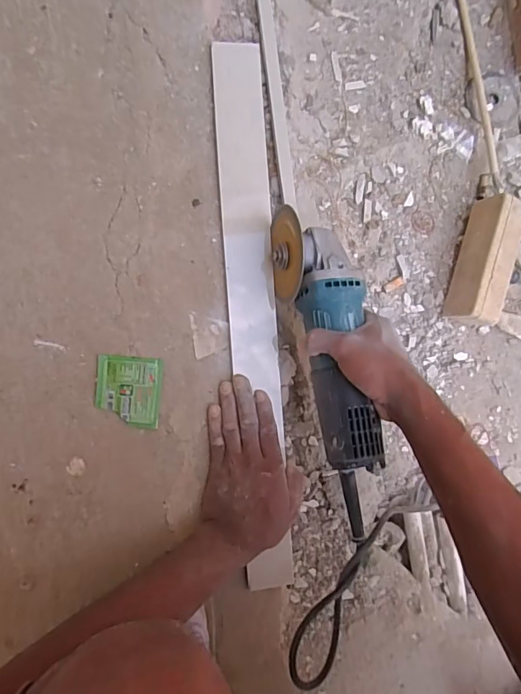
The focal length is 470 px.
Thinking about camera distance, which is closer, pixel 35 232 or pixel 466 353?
pixel 35 232

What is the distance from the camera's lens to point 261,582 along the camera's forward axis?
1.722 feet

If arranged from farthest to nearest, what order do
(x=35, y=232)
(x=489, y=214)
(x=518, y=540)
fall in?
(x=489, y=214)
(x=35, y=232)
(x=518, y=540)

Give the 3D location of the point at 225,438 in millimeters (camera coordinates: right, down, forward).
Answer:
(-37, 97, 503)

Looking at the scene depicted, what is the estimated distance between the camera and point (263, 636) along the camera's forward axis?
0.529 m

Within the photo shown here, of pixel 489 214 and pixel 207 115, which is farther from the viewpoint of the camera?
pixel 489 214

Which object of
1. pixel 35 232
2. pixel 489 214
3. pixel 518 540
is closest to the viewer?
pixel 518 540

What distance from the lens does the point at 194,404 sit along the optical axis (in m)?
0.518

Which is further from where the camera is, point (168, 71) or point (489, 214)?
point (489, 214)

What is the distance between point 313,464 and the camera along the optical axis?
22.26 inches

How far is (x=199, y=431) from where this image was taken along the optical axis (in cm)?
51.9

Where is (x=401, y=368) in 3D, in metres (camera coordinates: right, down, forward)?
(0.124, 0.019, 0.418)

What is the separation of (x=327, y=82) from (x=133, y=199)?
0.295 m

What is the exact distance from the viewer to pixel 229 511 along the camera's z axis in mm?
483

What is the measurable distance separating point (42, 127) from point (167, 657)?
518 mm

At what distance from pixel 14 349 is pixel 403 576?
507mm

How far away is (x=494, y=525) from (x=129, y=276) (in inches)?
16.06

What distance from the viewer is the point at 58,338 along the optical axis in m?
0.505

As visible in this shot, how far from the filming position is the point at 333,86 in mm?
595

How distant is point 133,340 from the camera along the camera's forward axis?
1.677 feet

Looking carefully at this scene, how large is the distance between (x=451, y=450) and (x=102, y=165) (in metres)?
0.449

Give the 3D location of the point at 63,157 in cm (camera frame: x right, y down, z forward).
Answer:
(-21.3, -20.6, 50.7)

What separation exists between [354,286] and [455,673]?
0.458m
